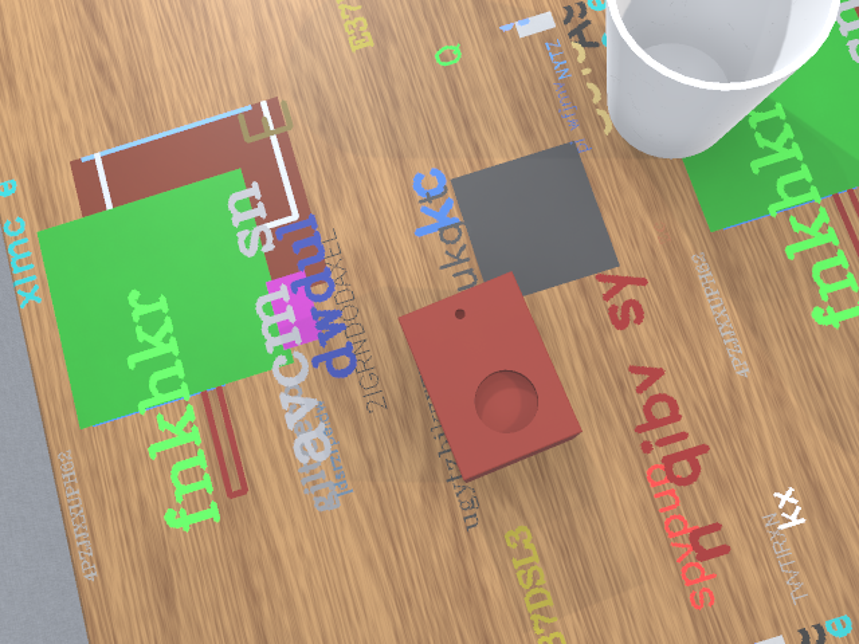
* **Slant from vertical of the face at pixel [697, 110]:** 7 deg
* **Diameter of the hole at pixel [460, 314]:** 0.5 cm
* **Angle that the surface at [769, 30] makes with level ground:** 82 deg
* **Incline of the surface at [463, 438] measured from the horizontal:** 0 deg
